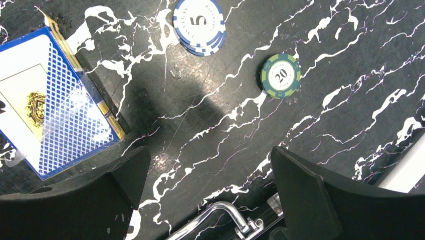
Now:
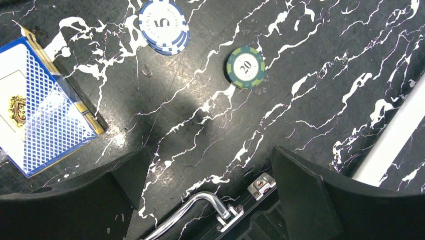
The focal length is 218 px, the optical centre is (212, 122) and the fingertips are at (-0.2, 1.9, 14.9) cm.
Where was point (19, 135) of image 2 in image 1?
[36, 135]
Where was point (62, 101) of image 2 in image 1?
[85, 101]
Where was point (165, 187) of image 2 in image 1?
[182, 195]
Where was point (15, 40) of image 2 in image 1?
[38, 30]
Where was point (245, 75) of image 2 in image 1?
[280, 84]
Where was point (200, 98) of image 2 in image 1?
[228, 104]
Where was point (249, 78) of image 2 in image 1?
[283, 88]
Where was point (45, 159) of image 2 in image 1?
[63, 162]
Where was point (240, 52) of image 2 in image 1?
[277, 59]
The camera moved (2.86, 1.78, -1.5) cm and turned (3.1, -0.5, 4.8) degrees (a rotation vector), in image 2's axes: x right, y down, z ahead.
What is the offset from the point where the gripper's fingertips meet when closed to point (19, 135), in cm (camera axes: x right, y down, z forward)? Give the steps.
Same point in image 1: (36, 135)
Lens distortion: small
Without the rotation = (36, 135) rotated by (-3.1, 0.5, -4.8) degrees = (40, 161)
Parallax in y = 161 - 135 = 26 px
Pixels from centre = 161 - 122 = 39 px
Depth = (focal length × move down - pixels from centre × move ahead) / parallax = (218 × 1.78 - 39 × (-1.5)) / 26 = (388.04 - (-58.5)) / 26 = 446.54 / 26 = 17.2 cm
Right of the camera ≈ -15.5 cm
Down from the camera ≈ 1.1 cm
From the fingertips = (right, down, depth) - fingertips = (-15.5, 1.1, 17.2) - (-0.2, 1.9, 14.9) = (-15.3, -0.8, 2.3) cm
Would closing now pinch that exact spot? no
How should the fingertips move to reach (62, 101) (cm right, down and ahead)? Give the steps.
Same point in image 1: (85, 101)
Lens distortion: small
Without the rotation = (85, 101) rotated by (-3.1, 0.5, -4.8) degrees = (87, 123)
Parallax in x = 87 - 62 = 25 px
Pixels from centre = 87 - 212 = -125 px
Depth = (focal length × move right - pixels from centre × move ahead) / parallax = (218 × 2.86 - (-125) × (-1.5)) / 25 = (623.48 - 187.5) / 25 = 435.98 / 25 = 17.4 cm
Right of the camera = (x - centre x) × depth / focal length = (62 - 212) × 17.4 / 218 = -12.0 cm
Down from the camera = (y - centre y) × depth / focal length = (101 - 122) × 17.4 / 218 = -1.7 cm
From the fingertips = (right, down, depth) - fingertips = (-12.0, -1.7, 17.4) - (-0.2, 1.9, 14.9) = (-11.8, -3.6, 2.5) cm
Would closing now pinch that exact spot? no
